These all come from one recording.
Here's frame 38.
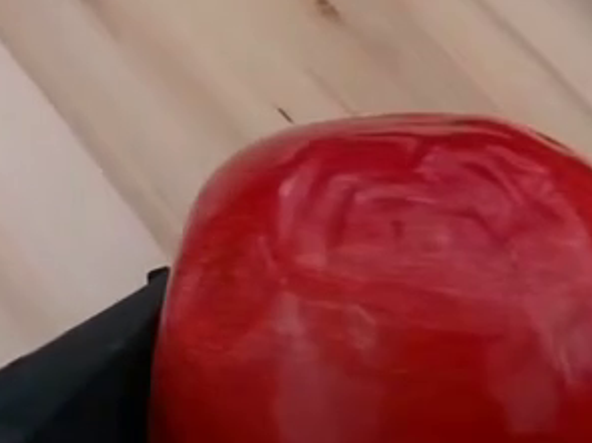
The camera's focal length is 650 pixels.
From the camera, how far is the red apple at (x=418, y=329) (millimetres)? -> about 70 millimeters
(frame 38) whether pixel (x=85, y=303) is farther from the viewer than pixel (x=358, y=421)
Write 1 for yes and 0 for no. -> 1
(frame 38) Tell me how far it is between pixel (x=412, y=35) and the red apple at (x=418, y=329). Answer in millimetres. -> about 104 millimeters
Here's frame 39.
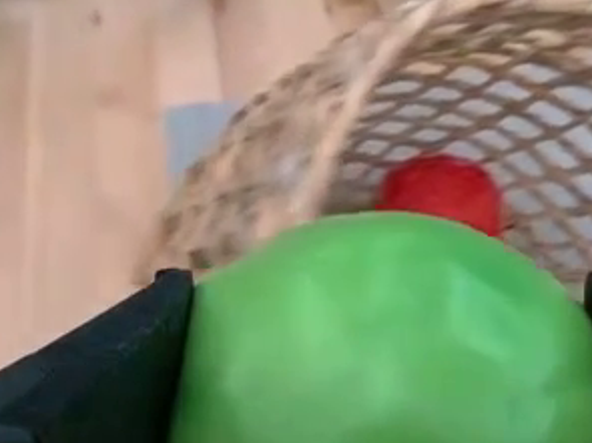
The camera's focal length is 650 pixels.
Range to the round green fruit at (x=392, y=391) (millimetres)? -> about 75 millimeters
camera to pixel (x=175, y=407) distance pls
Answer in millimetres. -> about 94 millimeters
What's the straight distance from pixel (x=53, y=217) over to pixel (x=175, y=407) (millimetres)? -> about 377 millimeters
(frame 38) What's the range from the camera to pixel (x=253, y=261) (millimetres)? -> about 77 millimeters
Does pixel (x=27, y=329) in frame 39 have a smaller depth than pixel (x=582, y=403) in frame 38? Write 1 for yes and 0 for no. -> 0
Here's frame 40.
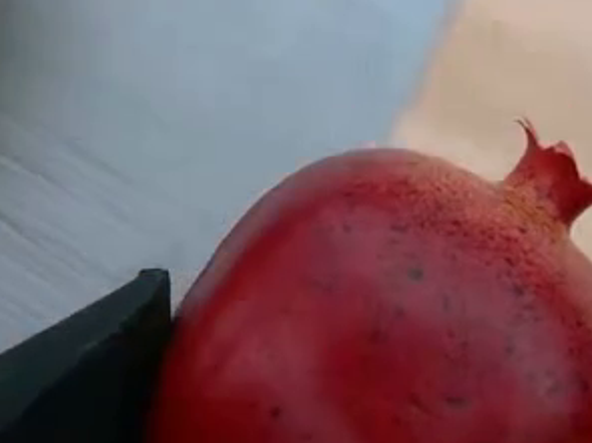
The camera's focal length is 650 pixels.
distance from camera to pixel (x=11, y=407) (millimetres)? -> about 66 millimeters
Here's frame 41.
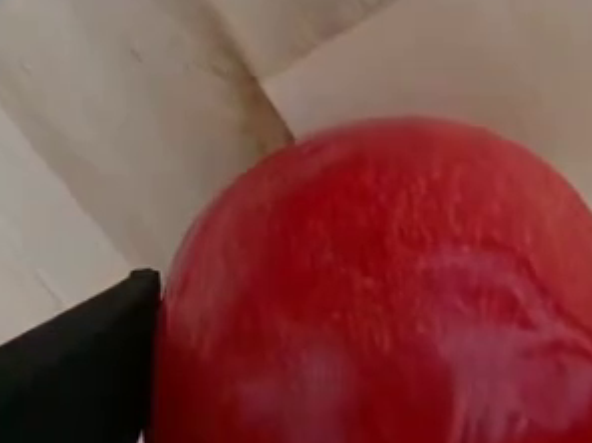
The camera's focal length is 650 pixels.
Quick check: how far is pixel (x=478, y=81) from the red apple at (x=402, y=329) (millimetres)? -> about 64 millimeters
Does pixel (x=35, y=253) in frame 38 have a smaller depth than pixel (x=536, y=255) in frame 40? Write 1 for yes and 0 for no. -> 0
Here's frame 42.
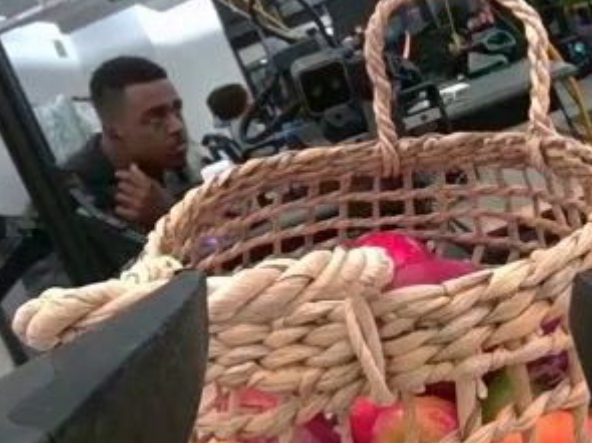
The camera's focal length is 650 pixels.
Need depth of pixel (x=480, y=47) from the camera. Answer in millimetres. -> about 1435 millimeters
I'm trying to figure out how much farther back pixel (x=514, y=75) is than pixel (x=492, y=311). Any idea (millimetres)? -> about 953 millimeters
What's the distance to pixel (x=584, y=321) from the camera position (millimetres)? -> about 101 millimeters
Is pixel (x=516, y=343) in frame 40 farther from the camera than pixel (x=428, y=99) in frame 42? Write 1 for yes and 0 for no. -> 0
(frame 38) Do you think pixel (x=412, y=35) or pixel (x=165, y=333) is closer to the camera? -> pixel (x=165, y=333)
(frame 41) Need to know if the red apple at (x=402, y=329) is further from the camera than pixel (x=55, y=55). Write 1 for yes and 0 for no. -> 0
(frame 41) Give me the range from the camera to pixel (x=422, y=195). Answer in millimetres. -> about 80 millimeters
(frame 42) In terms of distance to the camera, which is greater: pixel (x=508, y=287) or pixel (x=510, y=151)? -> pixel (x=510, y=151)
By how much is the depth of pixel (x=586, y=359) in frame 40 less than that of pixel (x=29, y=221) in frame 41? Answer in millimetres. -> 62 millimeters
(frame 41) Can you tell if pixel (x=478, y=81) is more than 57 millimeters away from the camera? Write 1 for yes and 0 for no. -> 1
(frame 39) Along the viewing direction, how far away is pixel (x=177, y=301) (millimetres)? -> about 96 millimeters
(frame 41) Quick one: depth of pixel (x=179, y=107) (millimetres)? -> about 127 millimeters
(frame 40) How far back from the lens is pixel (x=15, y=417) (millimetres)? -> about 65 millimeters
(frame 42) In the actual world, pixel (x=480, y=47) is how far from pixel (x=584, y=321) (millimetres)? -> about 1447 millimeters
